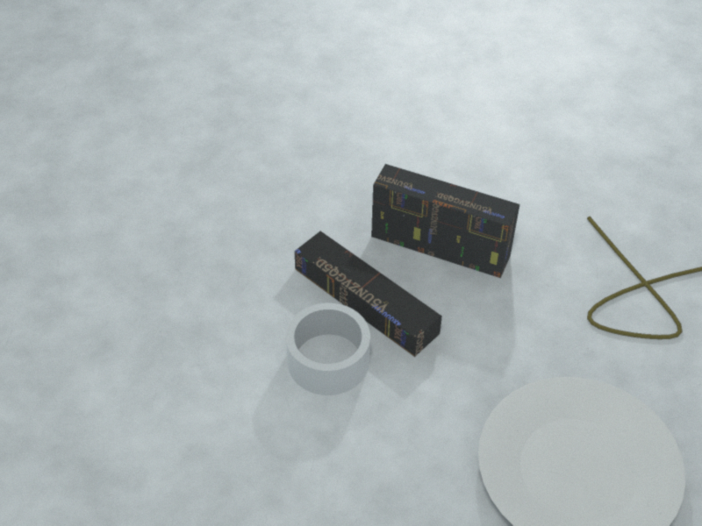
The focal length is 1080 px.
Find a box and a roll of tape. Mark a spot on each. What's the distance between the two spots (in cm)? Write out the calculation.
Box: pixel (443, 220), depth ≈ 128.7 cm
Roll of tape: pixel (327, 325), depth ≈ 125.0 cm
Offset across the image ≈ 18.5 cm
Depth offset = 128.7 - 125.0 = 3.7 cm
Straight-line distance = √(offset across the image² + depth offset²) = √(18.5² + 3.7²) = 18.9 cm
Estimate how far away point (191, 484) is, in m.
1.133
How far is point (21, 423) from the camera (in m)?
1.180
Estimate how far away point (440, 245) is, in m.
1.321
